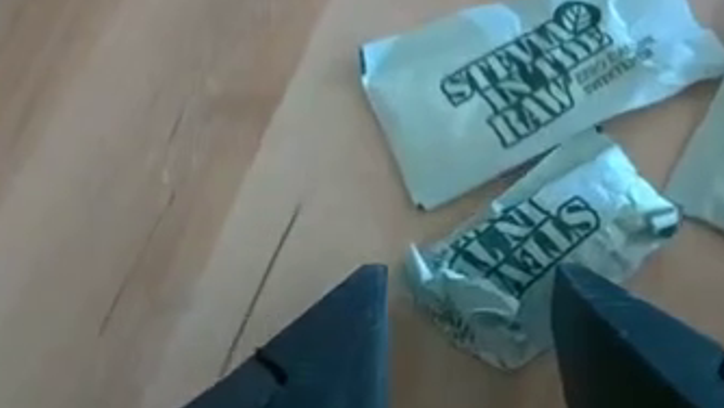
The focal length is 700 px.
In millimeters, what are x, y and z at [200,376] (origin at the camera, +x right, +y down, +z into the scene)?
(-26, 28, 118)

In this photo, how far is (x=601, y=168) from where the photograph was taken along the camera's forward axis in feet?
0.372

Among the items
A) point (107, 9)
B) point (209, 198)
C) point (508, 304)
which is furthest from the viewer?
point (107, 9)

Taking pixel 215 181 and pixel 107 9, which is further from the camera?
pixel 107 9

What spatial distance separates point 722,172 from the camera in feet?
0.369

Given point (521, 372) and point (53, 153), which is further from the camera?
point (53, 153)

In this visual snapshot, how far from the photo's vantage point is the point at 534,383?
0.108 meters

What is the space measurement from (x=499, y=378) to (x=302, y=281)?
3.6 cm

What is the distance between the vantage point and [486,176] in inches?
4.76

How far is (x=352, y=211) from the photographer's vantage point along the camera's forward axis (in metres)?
0.125

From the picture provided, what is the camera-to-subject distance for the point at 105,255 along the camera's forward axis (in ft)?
0.428

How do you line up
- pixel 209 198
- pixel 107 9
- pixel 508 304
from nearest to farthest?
pixel 508 304 → pixel 209 198 → pixel 107 9

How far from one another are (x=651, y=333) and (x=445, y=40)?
0.072 m

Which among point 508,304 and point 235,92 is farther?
point 235,92

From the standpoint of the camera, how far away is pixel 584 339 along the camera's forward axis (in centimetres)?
9.1

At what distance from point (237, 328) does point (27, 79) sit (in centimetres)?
7.2

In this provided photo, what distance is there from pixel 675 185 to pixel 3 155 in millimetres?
126

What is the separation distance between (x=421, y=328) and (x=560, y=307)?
2.3cm

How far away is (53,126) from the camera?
14.3 cm

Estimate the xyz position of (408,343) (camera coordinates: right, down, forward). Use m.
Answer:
(0.008, 0.022, 0.114)

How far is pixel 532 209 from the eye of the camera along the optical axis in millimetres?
113

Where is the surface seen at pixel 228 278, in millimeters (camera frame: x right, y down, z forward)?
(-23, 13, 124)

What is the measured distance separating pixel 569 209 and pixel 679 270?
0.021m
